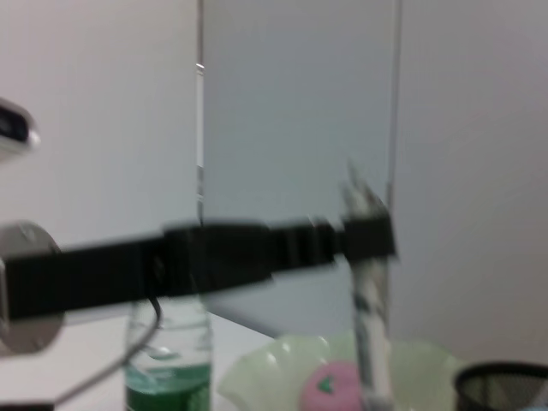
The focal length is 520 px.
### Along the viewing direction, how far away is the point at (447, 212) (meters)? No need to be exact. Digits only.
0.48

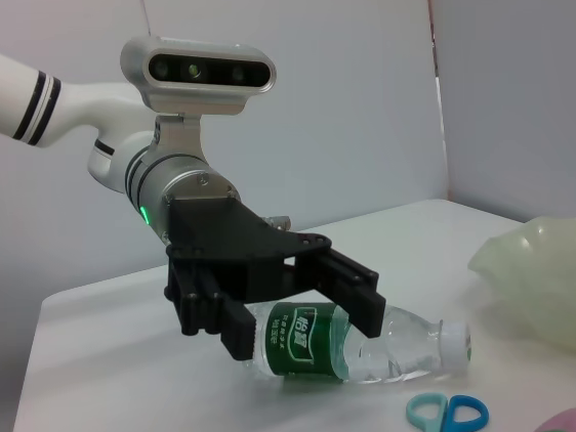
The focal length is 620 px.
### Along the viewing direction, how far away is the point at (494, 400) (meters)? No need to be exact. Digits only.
0.44

